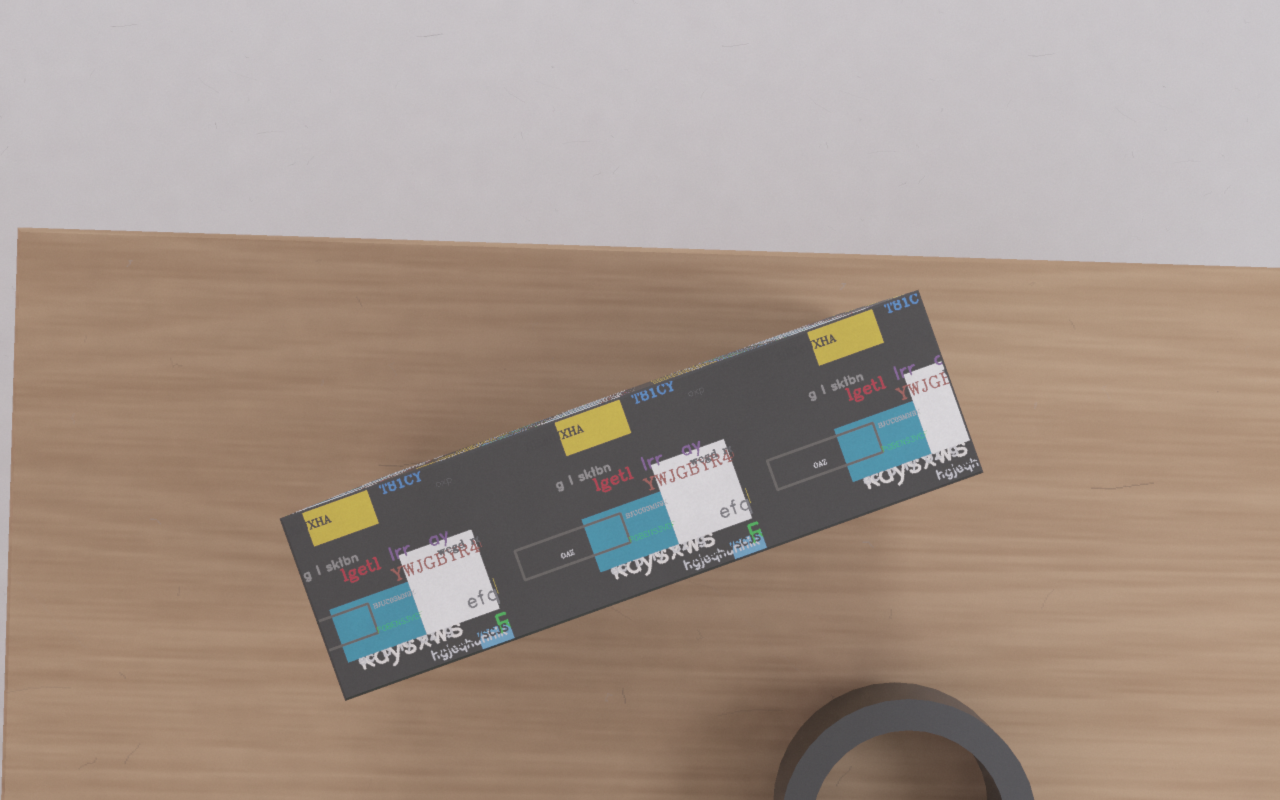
1. depth of the spot at (371,605)
[inches] Leave out the unit.
25.8
2. depth of the spot at (323,580)
[inches] Leave out the unit.
25.7
3. depth of the box @ (631,493)
[inches] Leave out the unit.
25.7
4. depth of the spot at (1185,33)
[inches] Leave out the unit.
64.6
5. depth of the spot at (968,707)
[inches] Leave out the unit.
36.3
6. depth of the spot at (1028,201)
[inches] Leave out the unit.
64.6
7. From the camera, how far is the spot at (991,756) (inches)? Leave out the unit.
34.6
8. What's the camera's distance to the spot at (298,609) (inches)? Leave out the unit.
36.5
